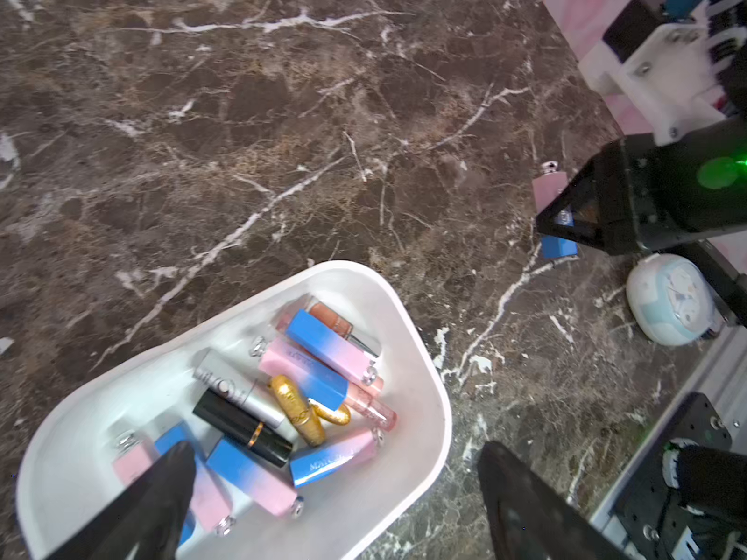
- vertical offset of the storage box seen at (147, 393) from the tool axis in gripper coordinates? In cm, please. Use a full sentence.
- The up/down move of the end effector in its own frame that lines it up with the storage box seen at (147, 393) is 8.8 cm down.
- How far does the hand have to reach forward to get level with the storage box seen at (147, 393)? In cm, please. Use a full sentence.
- Along the tool axis, the storage box seen at (147, 393) sits beyond the tool tip by 11.0 cm.
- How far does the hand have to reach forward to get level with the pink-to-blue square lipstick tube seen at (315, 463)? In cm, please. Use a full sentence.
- Along the tool axis, the pink-to-blue square lipstick tube seen at (315, 463) sits beyond the tool tip by 9.3 cm.
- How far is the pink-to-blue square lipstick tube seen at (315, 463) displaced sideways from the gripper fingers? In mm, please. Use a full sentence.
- Laterally, the pink-to-blue square lipstick tube seen at (315, 463) lies away from the gripper tips by 17 mm to the left.
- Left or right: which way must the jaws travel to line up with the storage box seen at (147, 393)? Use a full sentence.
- Relative to the end effector, the storage box seen at (147, 393) falls on the left.
